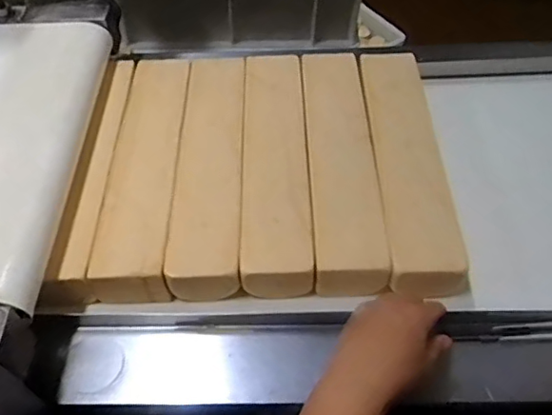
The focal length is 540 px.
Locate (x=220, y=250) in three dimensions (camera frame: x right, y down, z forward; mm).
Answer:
(-57, 45, 559)

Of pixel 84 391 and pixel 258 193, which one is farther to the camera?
pixel 258 193

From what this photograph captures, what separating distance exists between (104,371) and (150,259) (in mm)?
117

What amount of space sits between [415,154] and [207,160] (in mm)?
246

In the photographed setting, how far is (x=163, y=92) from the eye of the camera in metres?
0.741

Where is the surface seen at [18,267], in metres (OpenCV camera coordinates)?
(-0.237, 0.056, 0.500)

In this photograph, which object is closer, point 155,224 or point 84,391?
point 84,391

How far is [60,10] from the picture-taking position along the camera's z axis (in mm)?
768

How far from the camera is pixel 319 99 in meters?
0.702

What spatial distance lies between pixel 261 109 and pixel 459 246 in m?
0.297

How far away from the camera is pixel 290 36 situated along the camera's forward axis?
39.55 inches

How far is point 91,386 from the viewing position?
52.2cm

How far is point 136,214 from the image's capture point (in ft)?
1.944

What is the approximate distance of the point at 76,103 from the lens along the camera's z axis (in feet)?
2.167

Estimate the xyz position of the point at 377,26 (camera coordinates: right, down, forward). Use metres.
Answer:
(0.384, -0.688, 2.065)

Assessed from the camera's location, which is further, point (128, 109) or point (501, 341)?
point (128, 109)

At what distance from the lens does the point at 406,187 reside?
61.1 cm

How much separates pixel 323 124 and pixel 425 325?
31.2cm

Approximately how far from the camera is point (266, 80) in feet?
2.395

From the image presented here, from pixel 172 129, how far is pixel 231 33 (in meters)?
0.373

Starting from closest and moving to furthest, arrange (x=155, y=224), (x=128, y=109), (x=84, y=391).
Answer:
(x=84, y=391) < (x=155, y=224) < (x=128, y=109)

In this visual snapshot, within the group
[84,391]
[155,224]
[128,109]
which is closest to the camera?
[84,391]

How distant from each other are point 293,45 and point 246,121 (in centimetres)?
38.6
